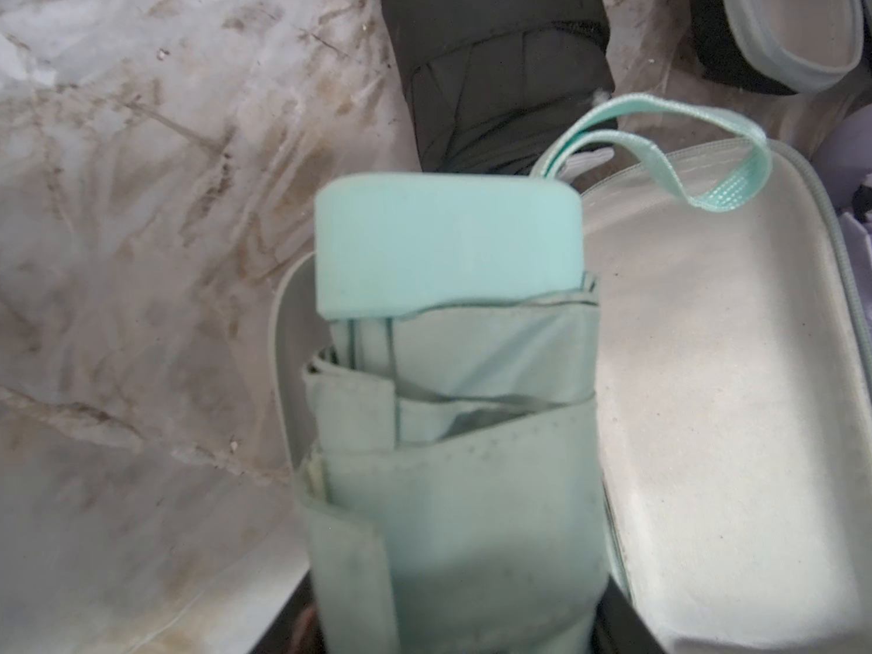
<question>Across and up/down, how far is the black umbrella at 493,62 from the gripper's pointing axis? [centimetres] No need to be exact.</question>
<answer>1 right, 10 up</answer>
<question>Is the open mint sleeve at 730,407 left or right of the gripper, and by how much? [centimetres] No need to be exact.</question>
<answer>9 right</answer>
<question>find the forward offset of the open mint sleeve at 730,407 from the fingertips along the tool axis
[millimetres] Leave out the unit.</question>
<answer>45</answer>
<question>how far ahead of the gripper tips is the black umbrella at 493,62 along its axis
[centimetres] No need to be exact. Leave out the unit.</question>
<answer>7</answer>
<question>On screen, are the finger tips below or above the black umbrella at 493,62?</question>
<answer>below</answer>
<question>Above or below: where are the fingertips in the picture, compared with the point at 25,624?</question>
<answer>above</answer>
